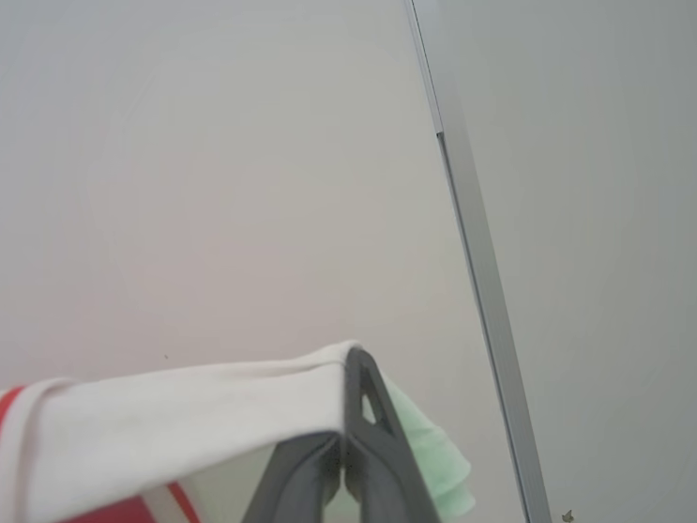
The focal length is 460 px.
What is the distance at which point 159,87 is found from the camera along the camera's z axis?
1.021ft

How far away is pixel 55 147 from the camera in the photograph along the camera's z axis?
0.305 m

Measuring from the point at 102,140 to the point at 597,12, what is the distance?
13.96 inches

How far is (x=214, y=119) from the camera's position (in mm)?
310

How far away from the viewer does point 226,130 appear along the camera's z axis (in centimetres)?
31.0

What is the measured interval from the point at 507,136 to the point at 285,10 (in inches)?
6.94

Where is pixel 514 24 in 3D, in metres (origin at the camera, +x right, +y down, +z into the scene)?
(0.117, -0.167, 0.334)

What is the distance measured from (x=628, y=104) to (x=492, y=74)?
0.324 feet

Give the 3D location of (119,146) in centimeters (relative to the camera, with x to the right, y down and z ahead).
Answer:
(-15.4, -7.7, 30.8)

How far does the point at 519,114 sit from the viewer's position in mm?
336

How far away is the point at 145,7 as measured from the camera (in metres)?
0.314

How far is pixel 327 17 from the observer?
0.320 metres

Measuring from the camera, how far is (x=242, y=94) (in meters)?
0.313

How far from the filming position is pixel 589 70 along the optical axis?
33.4 centimetres

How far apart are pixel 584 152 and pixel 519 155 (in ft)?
0.156

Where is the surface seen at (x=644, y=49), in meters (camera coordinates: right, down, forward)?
(0.210, -0.150, 0.332)

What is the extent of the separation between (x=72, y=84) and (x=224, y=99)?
0.103m

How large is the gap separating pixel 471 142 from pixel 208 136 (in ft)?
0.597
